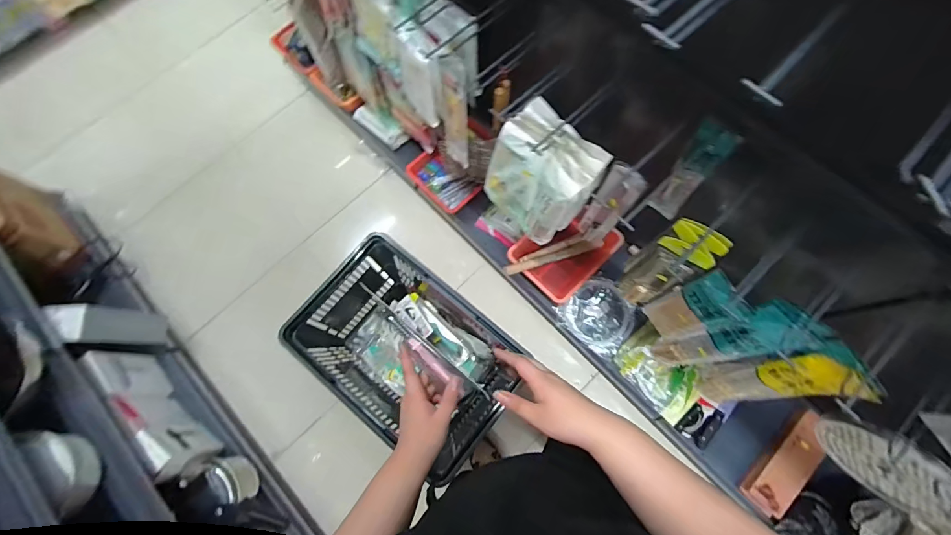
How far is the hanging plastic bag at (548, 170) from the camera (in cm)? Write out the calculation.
Endpoints: (576, 129), (505, 215)
Actual span ≈ 26.6 cm
Span in pixels = √((576 - 505)² + (215 - 129)²) = 112 px
Focal length ≈ 400 px
Distance = focal length × actual span / span in pixels = 400 × 26.6 / 112 = 95.0 cm
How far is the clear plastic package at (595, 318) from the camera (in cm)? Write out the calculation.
Endpoints: (574, 293), (627, 338)
Actual span ≈ 25.1 cm
Span in pixels = √((627 - 574)² + (338 - 293)²) = 70 px
Distance = focal length × actual span / span in pixels = 400 × 25.1 / 70 = 143.4 cm
